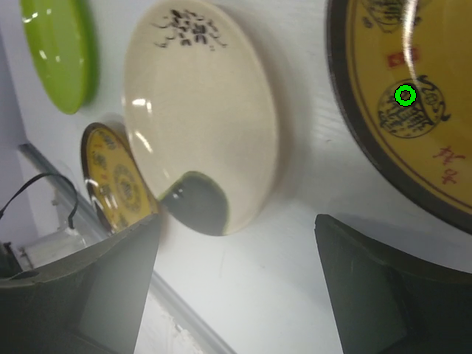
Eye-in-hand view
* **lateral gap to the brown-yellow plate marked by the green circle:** 6.6 cm to the right
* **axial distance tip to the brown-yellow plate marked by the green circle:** 1.5 cm
